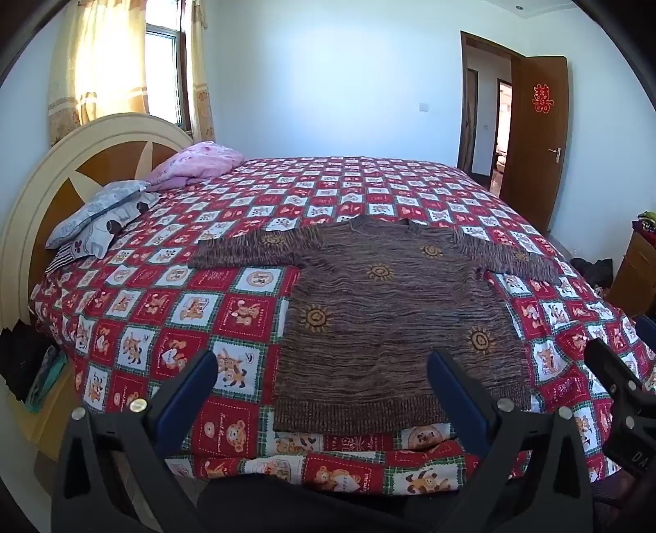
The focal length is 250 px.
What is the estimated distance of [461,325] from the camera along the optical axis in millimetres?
361

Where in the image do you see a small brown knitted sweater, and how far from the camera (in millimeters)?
(381,311), 394 millimeters

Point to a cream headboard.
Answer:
(49,196)

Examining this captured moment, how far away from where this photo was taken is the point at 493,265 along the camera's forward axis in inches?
17.93

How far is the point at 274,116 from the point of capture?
2072 millimetres

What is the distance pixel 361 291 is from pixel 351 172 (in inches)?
35.31

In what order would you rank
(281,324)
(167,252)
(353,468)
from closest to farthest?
(353,468) < (281,324) < (167,252)

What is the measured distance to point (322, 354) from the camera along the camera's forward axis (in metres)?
0.349

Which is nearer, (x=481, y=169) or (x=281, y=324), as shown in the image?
(x=281, y=324)

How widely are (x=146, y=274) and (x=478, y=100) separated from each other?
495.6cm

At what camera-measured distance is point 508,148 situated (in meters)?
2.125

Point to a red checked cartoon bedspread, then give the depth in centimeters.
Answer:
[196, 303], 40.8 centimeters

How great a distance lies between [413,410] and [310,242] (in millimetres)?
409

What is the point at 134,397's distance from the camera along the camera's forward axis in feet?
0.903

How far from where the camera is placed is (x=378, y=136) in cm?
215.4

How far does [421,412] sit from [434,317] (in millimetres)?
157

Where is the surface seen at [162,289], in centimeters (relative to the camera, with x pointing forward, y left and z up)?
(43.4, 32.0, -2.1)

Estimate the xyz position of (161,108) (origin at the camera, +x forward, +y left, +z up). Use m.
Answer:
(1.302, 1.238, 1.325)

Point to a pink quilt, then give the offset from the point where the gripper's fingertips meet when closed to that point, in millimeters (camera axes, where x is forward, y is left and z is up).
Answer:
(196, 165), offset (1031, 692, 669)

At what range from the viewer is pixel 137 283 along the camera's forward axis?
451 mm

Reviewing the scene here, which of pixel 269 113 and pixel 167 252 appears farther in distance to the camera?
pixel 269 113
